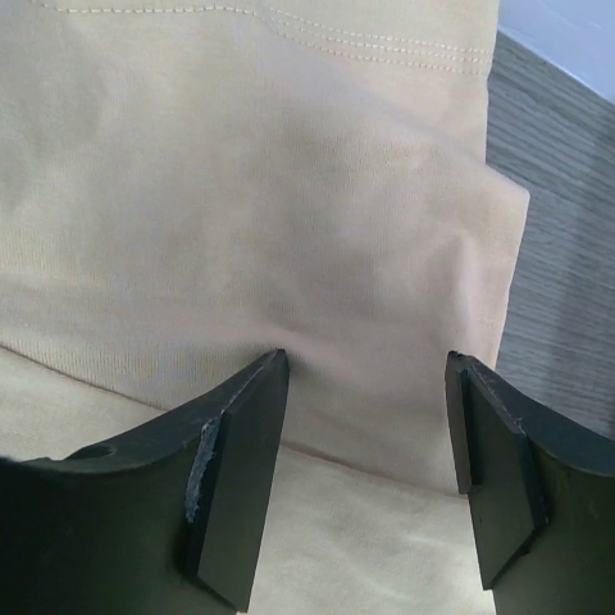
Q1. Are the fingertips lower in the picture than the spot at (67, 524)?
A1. No

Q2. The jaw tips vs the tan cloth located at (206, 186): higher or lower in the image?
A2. Lower

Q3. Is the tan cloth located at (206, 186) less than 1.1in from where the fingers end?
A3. No

